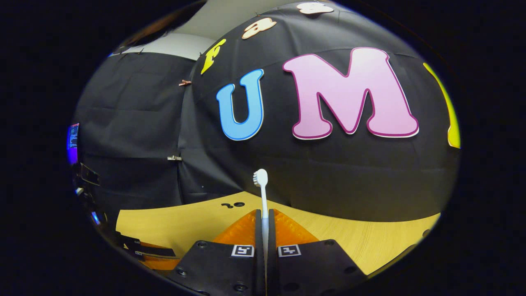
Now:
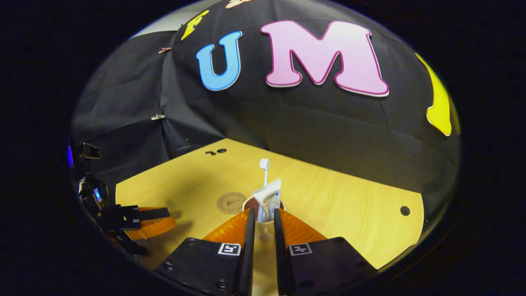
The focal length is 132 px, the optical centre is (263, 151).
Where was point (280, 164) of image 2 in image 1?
[305, 220]
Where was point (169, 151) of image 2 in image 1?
[183, 195]
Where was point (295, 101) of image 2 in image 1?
[324, 155]
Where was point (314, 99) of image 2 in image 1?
[345, 152]
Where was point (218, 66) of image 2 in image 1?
[239, 112]
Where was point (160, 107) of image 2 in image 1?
[177, 148]
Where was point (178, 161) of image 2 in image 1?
[192, 208]
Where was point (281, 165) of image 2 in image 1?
[307, 220]
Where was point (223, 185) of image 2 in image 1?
hidden
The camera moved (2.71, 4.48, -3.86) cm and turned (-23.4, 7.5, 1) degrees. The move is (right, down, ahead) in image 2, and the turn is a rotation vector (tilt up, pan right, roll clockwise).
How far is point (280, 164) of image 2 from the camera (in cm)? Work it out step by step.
In image 1: (305, 220)
Lens distortion: too large to triangulate
Depth by eye ≈ 51.5 cm
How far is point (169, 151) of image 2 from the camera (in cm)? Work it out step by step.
In image 1: (183, 195)
Lens distortion: too large to triangulate
Depth by eye ≈ 83.9 cm
